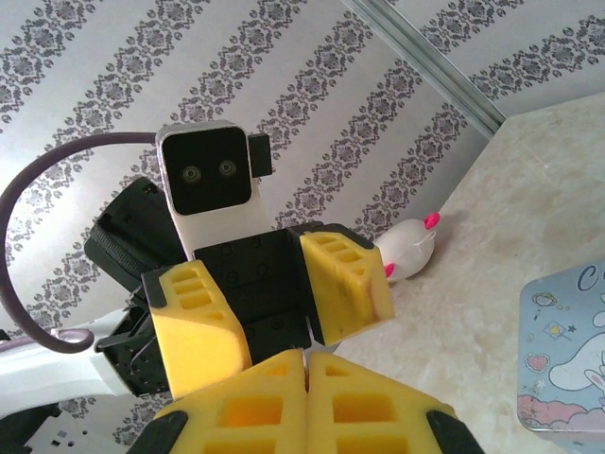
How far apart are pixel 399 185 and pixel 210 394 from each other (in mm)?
743

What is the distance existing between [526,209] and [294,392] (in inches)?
21.27

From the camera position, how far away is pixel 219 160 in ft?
0.617

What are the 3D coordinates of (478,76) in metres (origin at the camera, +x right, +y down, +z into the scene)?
(0.334, -0.294, 0.700)

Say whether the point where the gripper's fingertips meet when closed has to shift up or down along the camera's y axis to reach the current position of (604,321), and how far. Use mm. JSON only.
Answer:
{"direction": "down", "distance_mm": 27}

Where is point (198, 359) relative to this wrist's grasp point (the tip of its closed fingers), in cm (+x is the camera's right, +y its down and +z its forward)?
(-3.5, 0.7, 2.9)

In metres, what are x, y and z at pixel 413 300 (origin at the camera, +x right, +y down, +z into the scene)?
(0.179, 0.112, 0.600)

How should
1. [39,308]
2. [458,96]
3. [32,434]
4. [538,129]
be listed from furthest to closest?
1. [458,96]
2. [39,308]
3. [538,129]
4. [32,434]

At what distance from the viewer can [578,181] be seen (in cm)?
46.1

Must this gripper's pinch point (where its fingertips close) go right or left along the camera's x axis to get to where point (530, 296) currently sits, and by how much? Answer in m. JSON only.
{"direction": "right", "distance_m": 0.196}

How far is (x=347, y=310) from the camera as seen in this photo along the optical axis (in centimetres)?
15.6

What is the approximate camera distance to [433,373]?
46.3cm

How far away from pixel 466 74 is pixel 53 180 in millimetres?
784

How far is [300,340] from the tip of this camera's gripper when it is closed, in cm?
11.5

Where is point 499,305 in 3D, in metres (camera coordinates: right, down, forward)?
(0.236, 0.089, 0.443)

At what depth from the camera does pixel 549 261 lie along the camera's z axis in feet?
1.380

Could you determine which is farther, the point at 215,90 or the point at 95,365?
the point at 215,90

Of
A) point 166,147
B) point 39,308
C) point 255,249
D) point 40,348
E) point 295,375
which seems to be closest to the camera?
point 295,375

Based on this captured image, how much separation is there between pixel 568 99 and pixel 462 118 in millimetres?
200

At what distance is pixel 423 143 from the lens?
768 millimetres

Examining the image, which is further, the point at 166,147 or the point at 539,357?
the point at 539,357

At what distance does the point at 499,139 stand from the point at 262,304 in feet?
2.177

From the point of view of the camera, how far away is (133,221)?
0.245 m

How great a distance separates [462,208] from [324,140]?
287 millimetres

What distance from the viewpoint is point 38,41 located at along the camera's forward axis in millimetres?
620

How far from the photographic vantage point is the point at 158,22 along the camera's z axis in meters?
0.653

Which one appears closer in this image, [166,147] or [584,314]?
[166,147]
